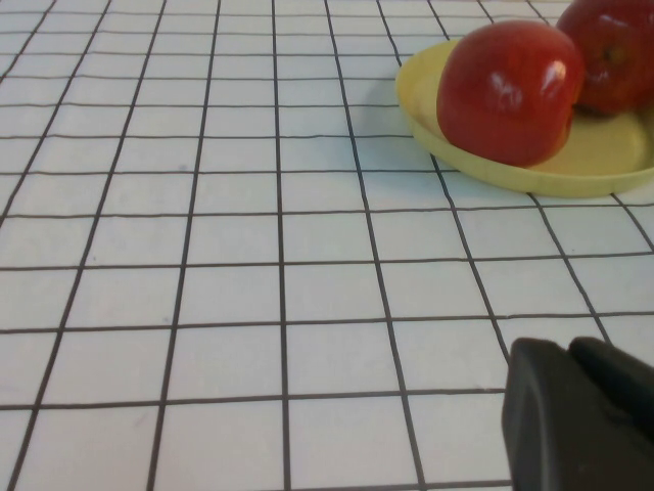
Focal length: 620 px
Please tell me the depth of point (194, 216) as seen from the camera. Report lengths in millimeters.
331 mm.
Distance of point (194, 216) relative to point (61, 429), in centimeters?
13.3 cm.
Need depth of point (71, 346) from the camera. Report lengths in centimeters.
26.4 cm.
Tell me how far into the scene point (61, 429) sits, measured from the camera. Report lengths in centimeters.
23.4 cm.
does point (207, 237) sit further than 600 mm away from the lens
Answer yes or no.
No.
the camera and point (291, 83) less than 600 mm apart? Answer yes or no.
Yes.
